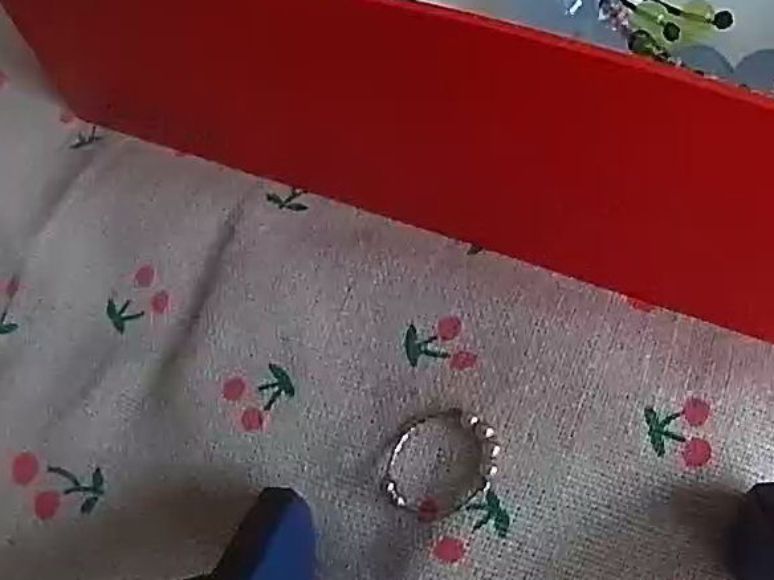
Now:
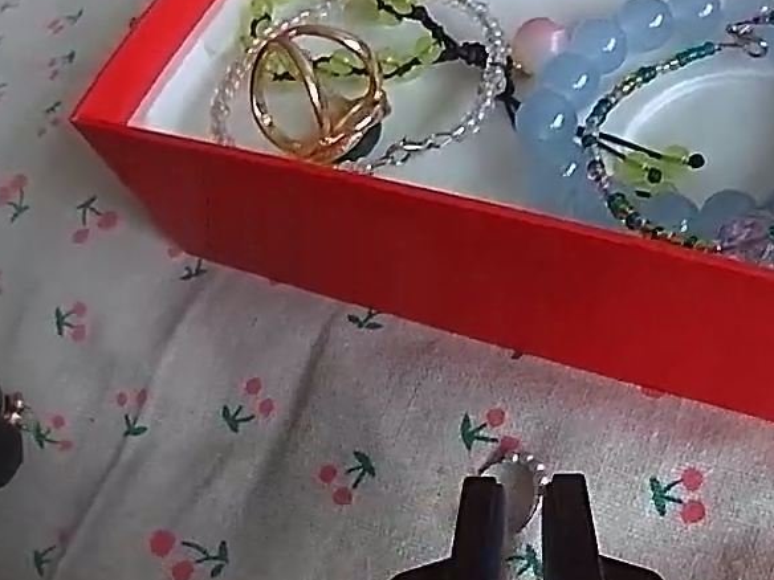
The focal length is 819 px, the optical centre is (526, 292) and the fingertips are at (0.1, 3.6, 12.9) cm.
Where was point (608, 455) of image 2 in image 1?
[591, 378]
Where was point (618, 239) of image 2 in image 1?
[654, 70]
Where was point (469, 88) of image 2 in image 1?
out of view
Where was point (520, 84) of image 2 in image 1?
out of view
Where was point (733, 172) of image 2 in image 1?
[769, 35]
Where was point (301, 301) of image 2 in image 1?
[212, 175]
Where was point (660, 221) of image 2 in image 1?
[697, 66]
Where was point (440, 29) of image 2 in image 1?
out of view
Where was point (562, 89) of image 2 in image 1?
out of view
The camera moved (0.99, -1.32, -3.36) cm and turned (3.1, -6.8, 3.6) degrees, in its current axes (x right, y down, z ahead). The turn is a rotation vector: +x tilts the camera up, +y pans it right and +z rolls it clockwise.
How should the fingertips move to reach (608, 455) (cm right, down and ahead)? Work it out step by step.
Same point in image 1: (591, 378)
Lens distortion: small
Without the rotation = (591, 378) rotated by (-3.1, 6.8, -3.6) degrees = (698, 418)
Disparity in x = 698 − 608 = 90 px
Pixels from centre = 698 − 526 = 172 px
Depth = (focal length × move right − pixels from centre × move ahead) ÷ disparity = (819 × 0.99 − 172 × (-3.36)) ÷ 90 = (810.81 − (-577.92)) ÷ 90 = 1388.73 ÷ 90 = 15.4 cm
Right of the camera = (x − centre x) × depth ÷ focal length = (608 − 526) × 15.4 ÷ 819 = 1.5 cm
Down from the camera = (y − centre y) × depth ÷ focal length = (455 − 292) × 15.4 ÷ 819 = 3.1 cm
Offset = (right, down, depth) − fingertips = (1.5, 3.1, 15.4) − (0.1, 3.6, 12.9) = (1.4, -0.5, 2.5) cm
Between the fingers? no
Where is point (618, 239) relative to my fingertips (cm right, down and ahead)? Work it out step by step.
Same point in image 1: (654, 70)
Lens distortion: small
Without the rotation = (654, 70) rotated by (-3.1, 6.8, -3.6) degrees = (740, 101)
Disparity in y = 101 − 239 = -138 px
Pixels from centre = 101 − 292 = -191 px
Depth = (focal length × move down − pixels from centre × move ahead) ÷ disparity = (819 × (-1.32) − (-191) × (-3.36)) ÷ (-138) = (-1081.08 − 641.76) ÷ (-138) = -1722.84 ÷ (-138) = 12.5 cm
Right of the camera = (x − centre x) × depth ÷ focal length = (618 − 526) × 12.5 ÷ 819 = 1.4 cm
Down from the camera = (y − centre y) × depth ÷ focal length = (239 − 292) × 12.5 ÷ 819 = -0.8 cm
Offset = (right, down, depth) − fingertips = (1.4, -0.8, 12.5) − (0.1, 3.6, 12.9) = (1.3, -4.4, -0.4) cm
Between the fingers? no
